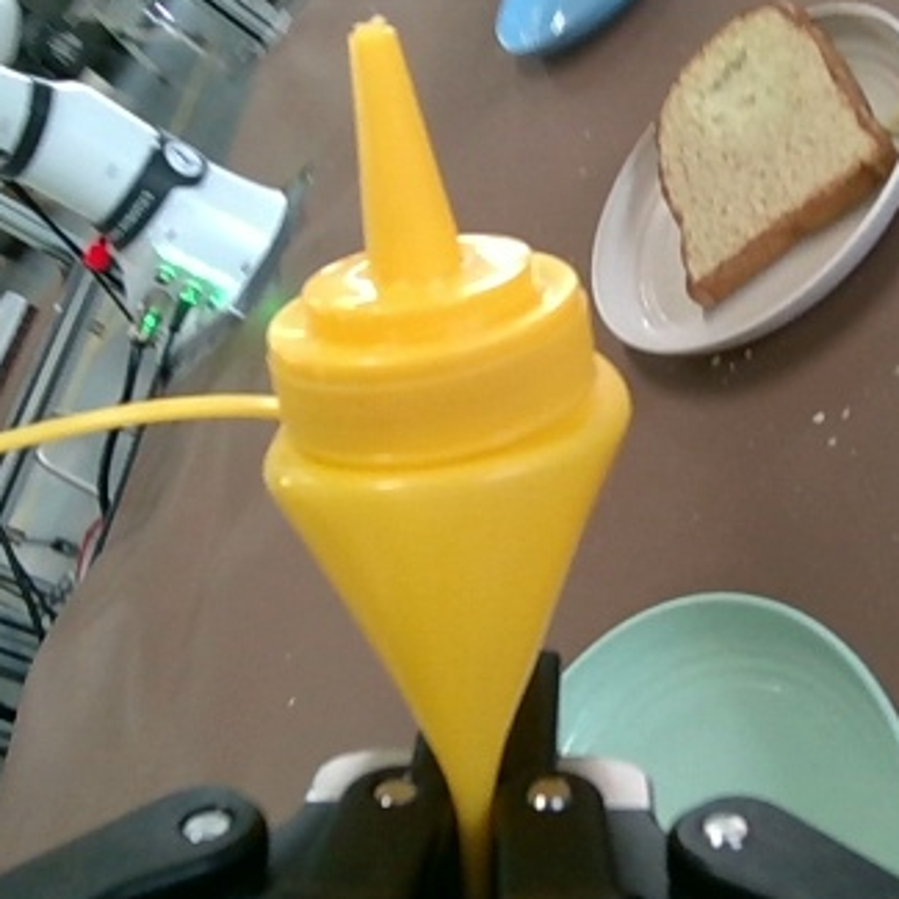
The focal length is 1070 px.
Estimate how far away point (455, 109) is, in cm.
92.0
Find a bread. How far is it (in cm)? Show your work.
Location: (770, 139)
Endpoints: (668, 202), (851, 72)
Size in the image = √((851 − 668)² + (202 − 72)²) = 224 px
Real size ≈ 10.9 cm
Depth = focal length × real size / size in the image = 1070 × 10.9 / 224 = 52.1 cm
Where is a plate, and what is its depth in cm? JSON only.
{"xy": [645, 308], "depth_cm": 54.4}
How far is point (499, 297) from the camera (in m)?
0.116
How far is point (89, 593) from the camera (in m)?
0.964
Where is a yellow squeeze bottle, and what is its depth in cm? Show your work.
Location: (455, 416)
Endpoints: (267, 460), (575, 538)
Size in the image = √((575 − 267)² + (538 − 460)²) = 318 px
Real size ≈ 3.6 cm
Depth = focal length × real size / size in the image = 1070 × 3.6 / 318 = 12.1 cm
